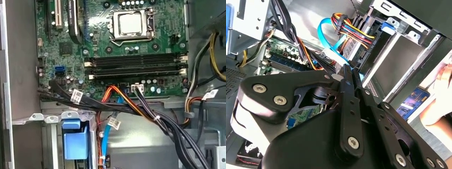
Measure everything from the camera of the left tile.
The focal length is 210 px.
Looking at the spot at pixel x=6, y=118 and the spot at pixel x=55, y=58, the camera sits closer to the spot at pixel x=6, y=118.
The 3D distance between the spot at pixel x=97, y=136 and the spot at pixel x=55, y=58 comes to 151 mm.
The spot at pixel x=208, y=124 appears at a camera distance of 282 mm.
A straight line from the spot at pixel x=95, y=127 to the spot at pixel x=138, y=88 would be 92 mm long.
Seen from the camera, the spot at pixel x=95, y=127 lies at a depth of 264 mm.
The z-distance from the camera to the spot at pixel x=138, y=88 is 314 mm.
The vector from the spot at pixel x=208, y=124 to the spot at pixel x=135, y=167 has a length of 144 mm.
